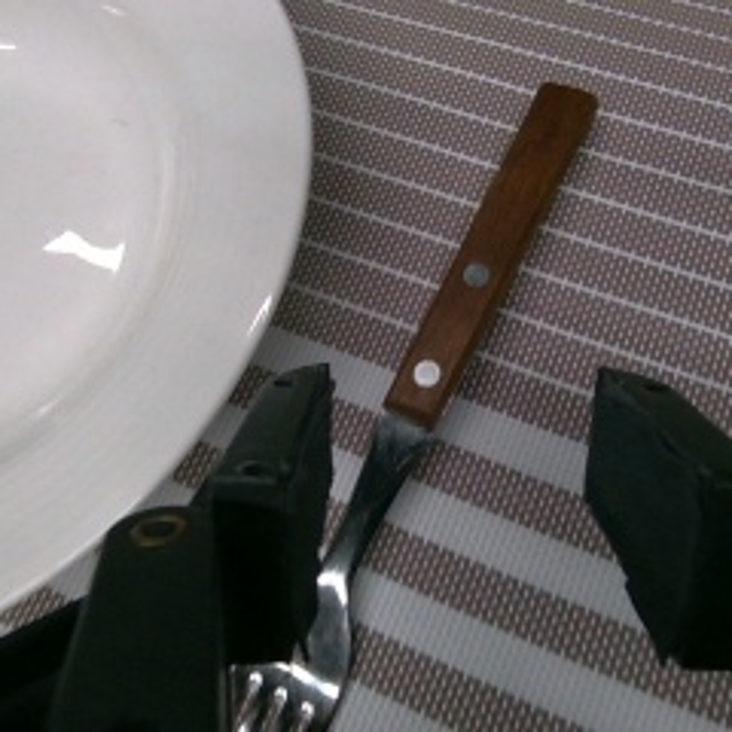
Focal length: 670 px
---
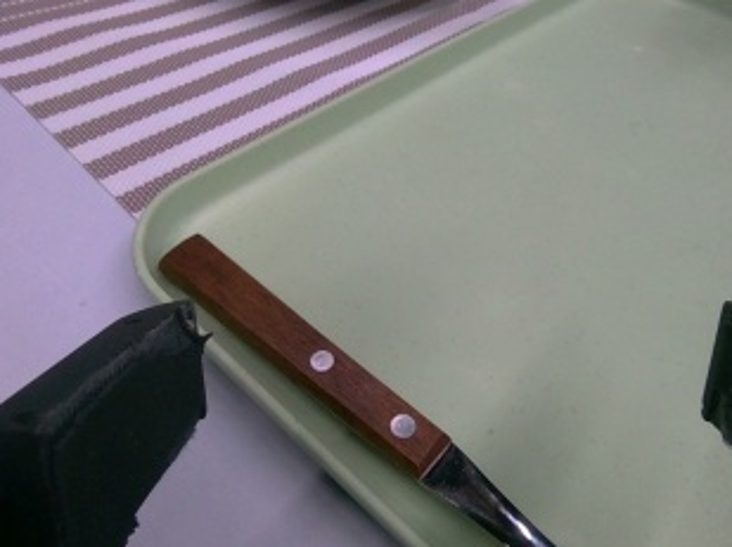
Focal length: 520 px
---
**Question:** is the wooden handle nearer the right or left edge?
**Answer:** left

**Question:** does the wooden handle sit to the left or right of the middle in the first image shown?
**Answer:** right

